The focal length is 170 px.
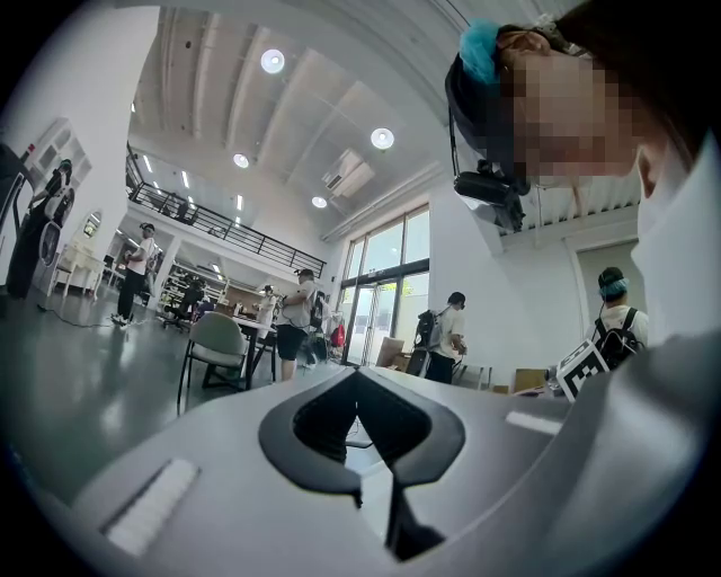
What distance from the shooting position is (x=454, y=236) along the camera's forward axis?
299.2 centimetres

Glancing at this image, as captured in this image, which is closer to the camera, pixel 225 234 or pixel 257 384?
pixel 257 384

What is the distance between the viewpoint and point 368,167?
4.172 m

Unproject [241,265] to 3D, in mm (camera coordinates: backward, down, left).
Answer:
(-5289, -699, 3971)

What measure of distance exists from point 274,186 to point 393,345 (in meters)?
7.096

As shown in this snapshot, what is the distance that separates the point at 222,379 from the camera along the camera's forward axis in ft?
4.759

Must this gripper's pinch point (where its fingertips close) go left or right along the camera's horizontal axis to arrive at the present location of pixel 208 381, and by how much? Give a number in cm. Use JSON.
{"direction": "left", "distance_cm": 140.6}

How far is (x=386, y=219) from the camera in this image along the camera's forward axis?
5.205 m

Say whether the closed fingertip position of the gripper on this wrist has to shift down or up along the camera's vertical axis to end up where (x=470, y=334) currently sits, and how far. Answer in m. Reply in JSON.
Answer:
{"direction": "down", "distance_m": 0.696}

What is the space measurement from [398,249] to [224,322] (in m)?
4.356

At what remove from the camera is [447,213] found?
3258 millimetres

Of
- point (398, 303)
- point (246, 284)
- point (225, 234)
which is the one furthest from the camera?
point (246, 284)

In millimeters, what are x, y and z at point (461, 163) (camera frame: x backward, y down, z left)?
(-1170, -1076, -938)

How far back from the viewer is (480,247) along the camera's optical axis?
98.44 inches

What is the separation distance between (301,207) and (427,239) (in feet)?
17.549

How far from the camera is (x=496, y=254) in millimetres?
2224

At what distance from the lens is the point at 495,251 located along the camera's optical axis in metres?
2.181

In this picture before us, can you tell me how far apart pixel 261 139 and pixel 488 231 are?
6881 millimetres

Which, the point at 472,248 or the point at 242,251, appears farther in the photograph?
the point at 242,251

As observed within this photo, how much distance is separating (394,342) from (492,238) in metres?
2.205

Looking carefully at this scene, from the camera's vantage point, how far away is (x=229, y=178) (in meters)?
4.826

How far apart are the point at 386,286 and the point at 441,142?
360.0cm

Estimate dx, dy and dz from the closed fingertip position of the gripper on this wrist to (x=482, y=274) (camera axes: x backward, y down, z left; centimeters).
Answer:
(-225.6, -23.0, -204.8)

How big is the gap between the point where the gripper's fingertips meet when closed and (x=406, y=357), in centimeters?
284.1

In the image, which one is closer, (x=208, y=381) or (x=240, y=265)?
(x=208, y=381)

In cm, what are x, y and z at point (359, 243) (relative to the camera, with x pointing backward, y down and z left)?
(-634.7, -157.8, -17.5)

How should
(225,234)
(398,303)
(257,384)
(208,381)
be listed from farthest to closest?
(225,234), (398,303), (257,384), (208,381)
